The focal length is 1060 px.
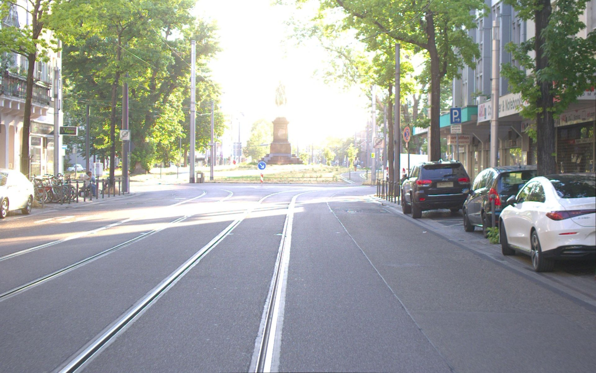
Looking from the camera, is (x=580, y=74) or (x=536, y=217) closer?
(x=536, y=217)

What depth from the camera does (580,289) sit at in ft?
46.4

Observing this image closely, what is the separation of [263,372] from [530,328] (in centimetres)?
361

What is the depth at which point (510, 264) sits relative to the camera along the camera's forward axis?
57.9ft

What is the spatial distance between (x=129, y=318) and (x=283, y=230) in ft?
49.2

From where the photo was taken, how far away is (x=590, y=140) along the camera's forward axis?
112 ft

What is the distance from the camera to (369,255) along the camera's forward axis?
60.7 feet

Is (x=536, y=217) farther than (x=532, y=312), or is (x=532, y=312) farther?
(x=536, y=217)

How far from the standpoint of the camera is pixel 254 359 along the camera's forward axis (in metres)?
8.51

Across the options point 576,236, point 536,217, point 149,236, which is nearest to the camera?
point 576,236

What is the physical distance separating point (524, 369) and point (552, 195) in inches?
327

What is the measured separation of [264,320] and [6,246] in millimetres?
10571

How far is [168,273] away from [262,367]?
7068 millimetres

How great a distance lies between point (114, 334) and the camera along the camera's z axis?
9768 millimetres

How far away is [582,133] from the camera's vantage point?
116ft

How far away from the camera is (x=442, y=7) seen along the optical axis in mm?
36475

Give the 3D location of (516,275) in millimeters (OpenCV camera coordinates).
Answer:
(3275, 1369, 15836)

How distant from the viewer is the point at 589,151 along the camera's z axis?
34243mm

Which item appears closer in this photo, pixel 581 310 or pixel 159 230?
pixel 581 310

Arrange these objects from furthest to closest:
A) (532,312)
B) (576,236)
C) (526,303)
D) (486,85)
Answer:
(486,85), (576,236), (526,303), (532,312)

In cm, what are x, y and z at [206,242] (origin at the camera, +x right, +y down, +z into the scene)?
(-179, 119, 2134)

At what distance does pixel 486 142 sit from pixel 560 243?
39021 mm

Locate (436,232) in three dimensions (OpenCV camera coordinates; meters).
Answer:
(3.44, 1.21, 26.04)
